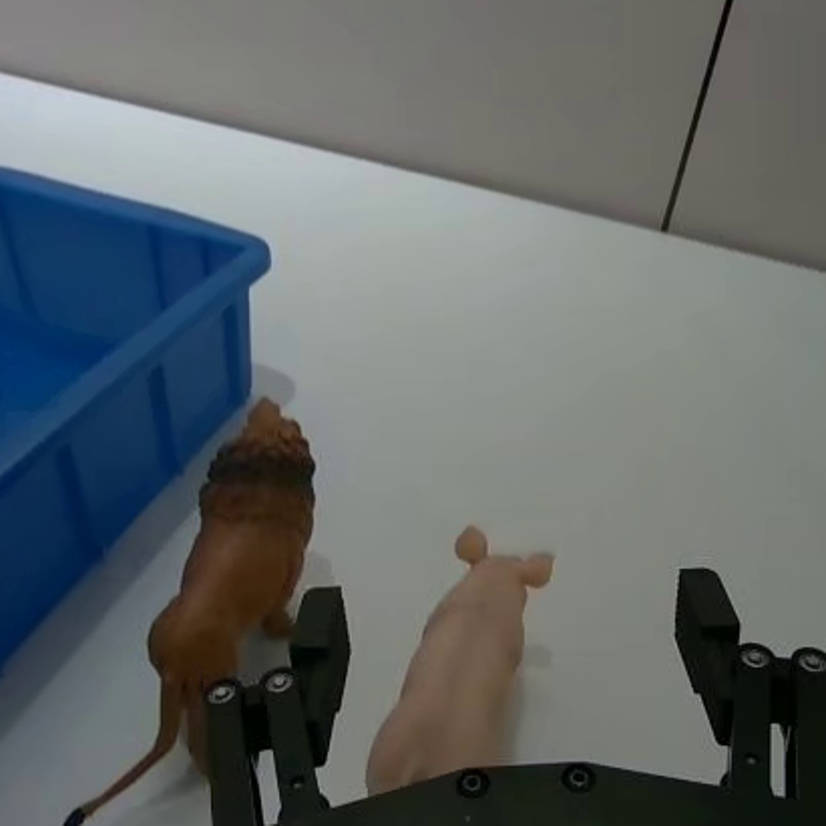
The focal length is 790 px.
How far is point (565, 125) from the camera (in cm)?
52.6
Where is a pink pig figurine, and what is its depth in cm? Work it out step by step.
Position in the image: (445, 728)
Endpoints: (414, 657), (510, 692)
Size in pixels = √((510 − 414)² + (692 − 657)²) = 102 px
Physical size ≈ 2.8 cm
Distance = focal length × physical size / size in pixels = 790 × 2.8 / 102 = 21.7 cm
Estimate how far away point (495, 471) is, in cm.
33.4
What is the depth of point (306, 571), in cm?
28.0
